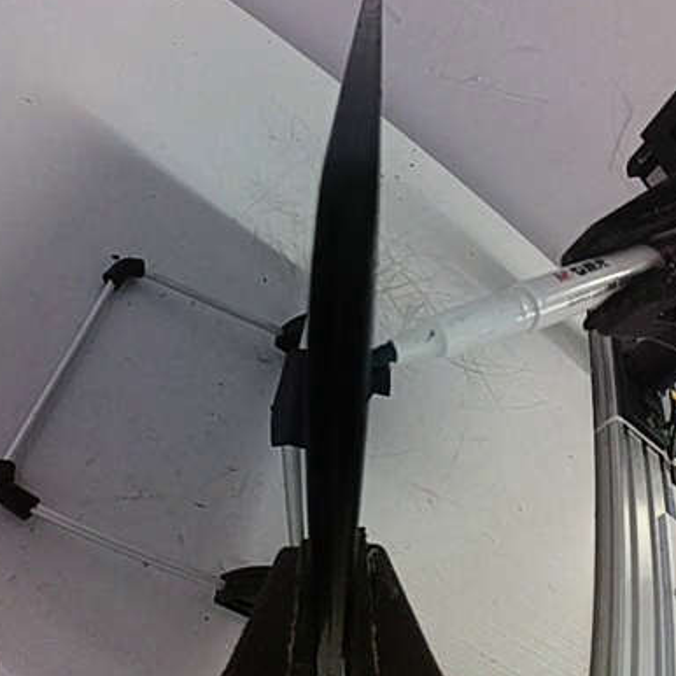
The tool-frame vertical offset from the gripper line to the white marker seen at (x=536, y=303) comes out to 0.034 m up.
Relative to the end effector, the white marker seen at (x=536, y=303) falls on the right.
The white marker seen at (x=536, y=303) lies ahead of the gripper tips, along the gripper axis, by 0.032 m.
